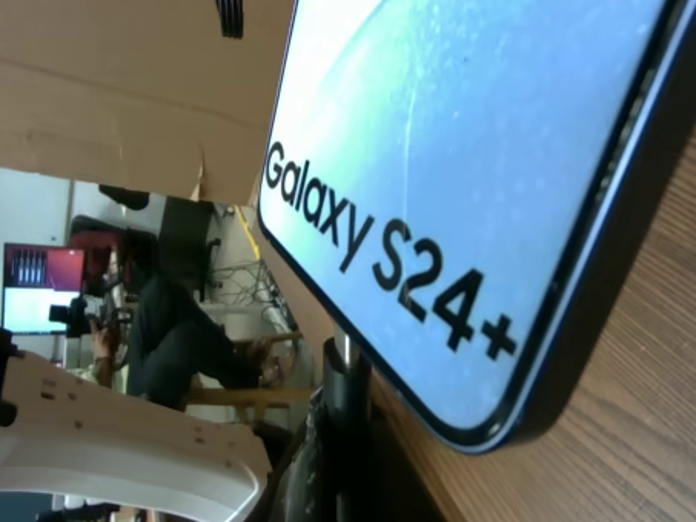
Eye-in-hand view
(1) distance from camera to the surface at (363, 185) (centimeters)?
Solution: Roughly 7.0 centimeters from the viewpoint.
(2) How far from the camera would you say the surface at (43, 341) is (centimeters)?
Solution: Somewhere near 328.1 centimeters.
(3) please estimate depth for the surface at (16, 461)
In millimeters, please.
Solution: I'd estimate 265 millimeters.
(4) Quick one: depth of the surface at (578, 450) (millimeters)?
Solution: I'd estimate 324 millimeters.
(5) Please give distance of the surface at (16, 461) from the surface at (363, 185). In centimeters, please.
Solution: Just about 28.8 centimeters.
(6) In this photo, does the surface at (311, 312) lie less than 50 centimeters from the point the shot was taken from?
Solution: No.
